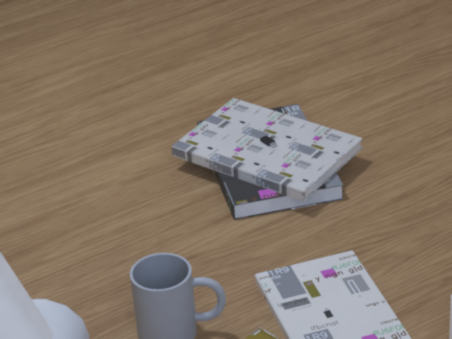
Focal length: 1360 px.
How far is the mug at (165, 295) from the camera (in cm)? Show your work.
Real span: about 10.5 cm
Edges: (132, 295), (224, 295)
Apparent span = 224 - 132 = 92 px
Depth = focal length * real span / apparent span = 1360 * 10.5 / 92 = 155.2 cm
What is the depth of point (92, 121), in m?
1.994
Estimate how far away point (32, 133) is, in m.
1.976
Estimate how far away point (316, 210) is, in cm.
177.5
